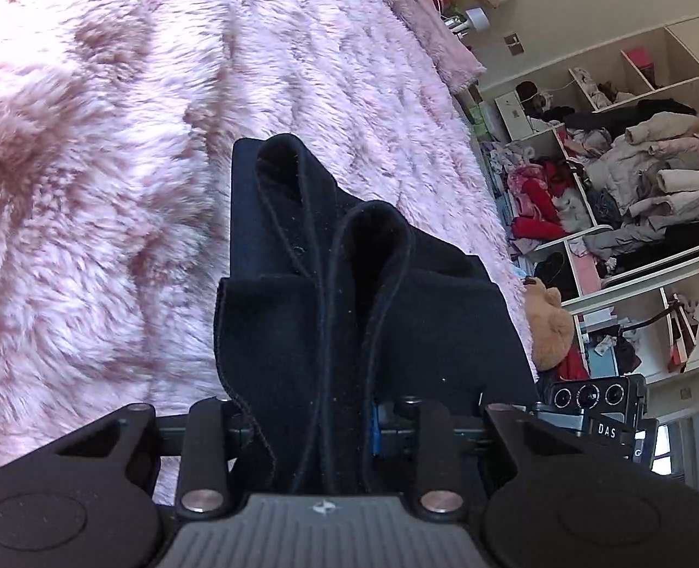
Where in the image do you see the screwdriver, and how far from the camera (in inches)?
No screwdriver in this image.
